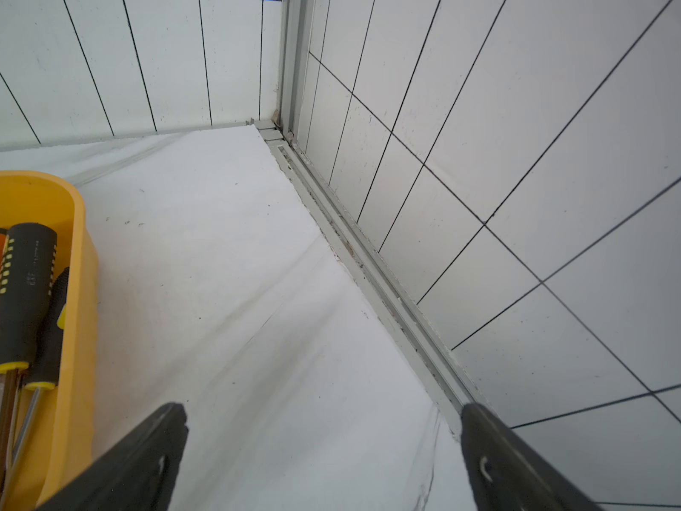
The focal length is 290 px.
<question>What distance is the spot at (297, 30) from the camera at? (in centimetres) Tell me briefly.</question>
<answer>The spot at (297, 30) has a depth from the camera of 38.4 cm.</answer>
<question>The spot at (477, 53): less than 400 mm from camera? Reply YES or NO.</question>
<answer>YES</answer>
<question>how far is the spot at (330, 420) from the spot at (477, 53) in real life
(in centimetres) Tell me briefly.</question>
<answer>The estimated distance from the spot at (330, 420) to the spot at (477, 53) is 29.6 cm.</answer>
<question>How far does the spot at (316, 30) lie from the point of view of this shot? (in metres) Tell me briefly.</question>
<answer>The distance between the lens and the spot at (316, 30) is 0.385 m.</answer>
